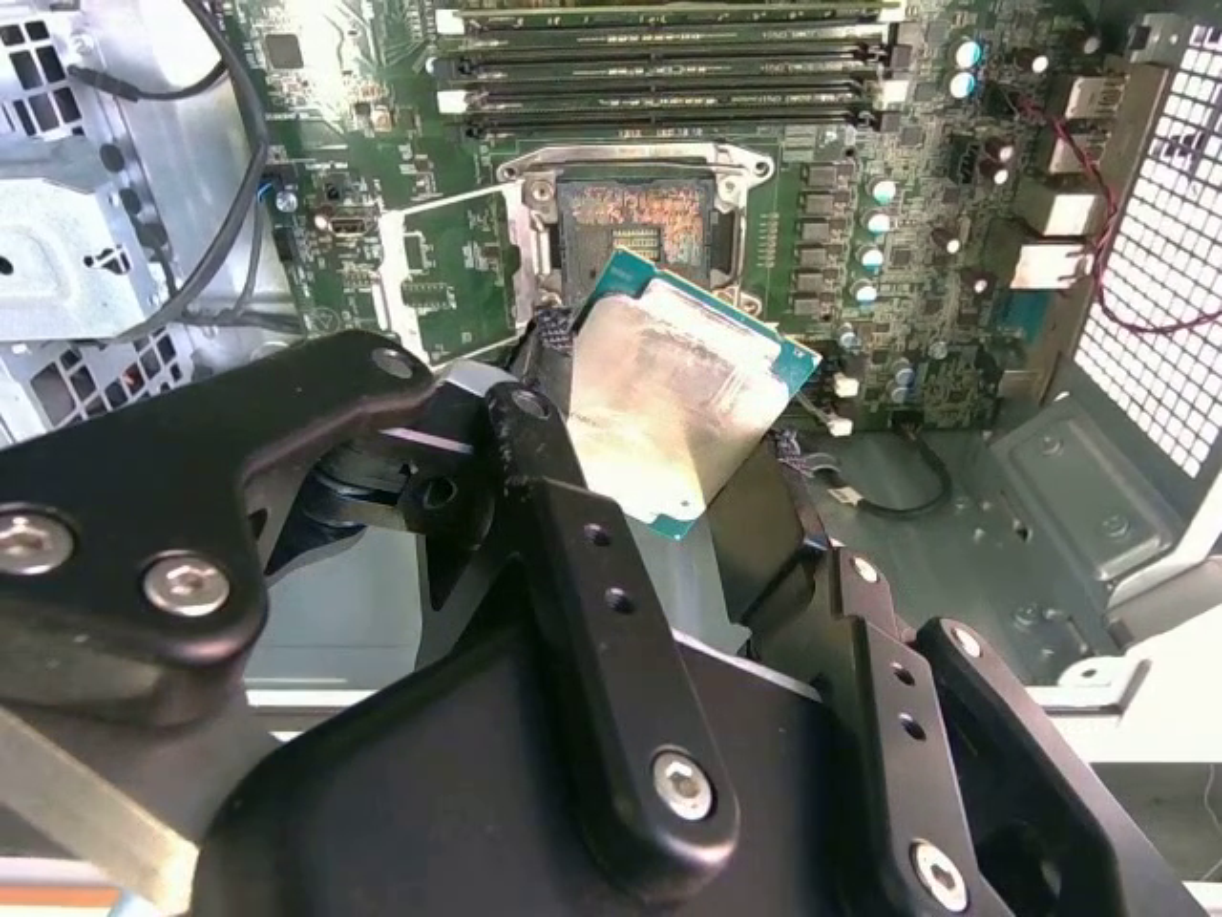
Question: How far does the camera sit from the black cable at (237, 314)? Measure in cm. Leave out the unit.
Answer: 33.5

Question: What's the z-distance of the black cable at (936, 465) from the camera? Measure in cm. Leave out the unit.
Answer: 31.9

